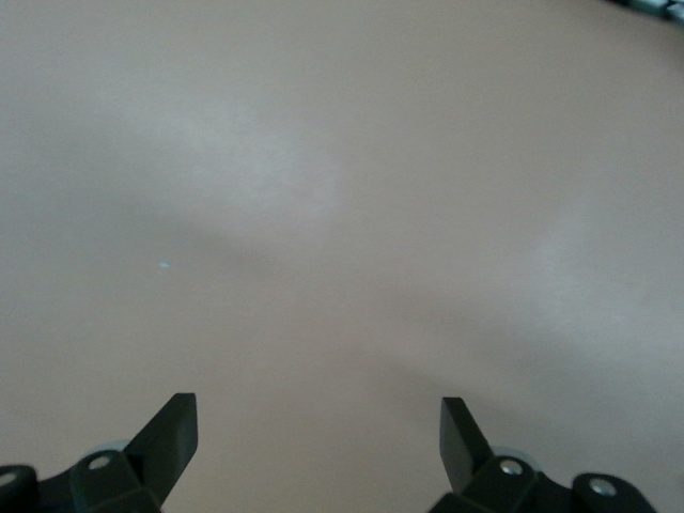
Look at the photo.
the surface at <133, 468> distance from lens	0.11 metres.
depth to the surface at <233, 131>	0.40 metres.
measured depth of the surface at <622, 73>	0.37 metres.
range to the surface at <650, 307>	0.38 metres.
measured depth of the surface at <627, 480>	0.39 metres.
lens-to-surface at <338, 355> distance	0.41 metres.
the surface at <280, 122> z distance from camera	0.40 metres.
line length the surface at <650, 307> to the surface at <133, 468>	0.43 metres.
